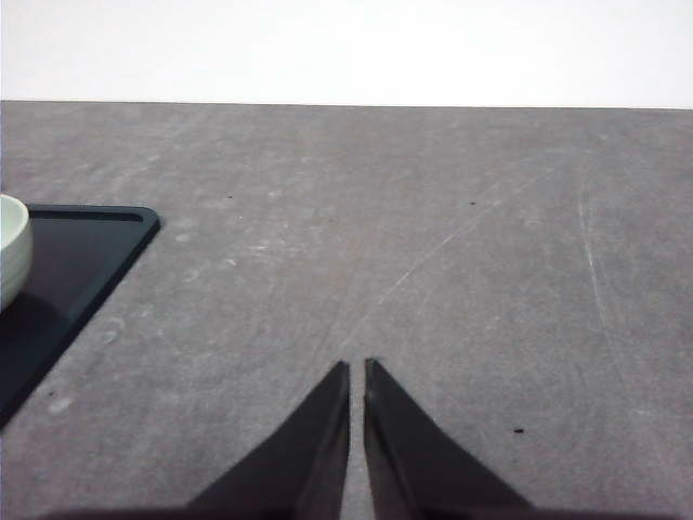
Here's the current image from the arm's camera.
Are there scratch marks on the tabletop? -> Yes, there are pale scratch marks on it.
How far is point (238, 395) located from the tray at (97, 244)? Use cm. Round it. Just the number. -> 20
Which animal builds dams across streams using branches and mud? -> Beavers build dams out of branches and mud.
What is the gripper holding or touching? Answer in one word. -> Nothing
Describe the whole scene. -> A worn grey surface with pale scratches and a few dark specks fills most of the view, with a plain white background behind it. At the left edge, a pale rounded bowl sits on a black tray, and both are partly cut off. Two dark gripper fingers reach in from the bottom.
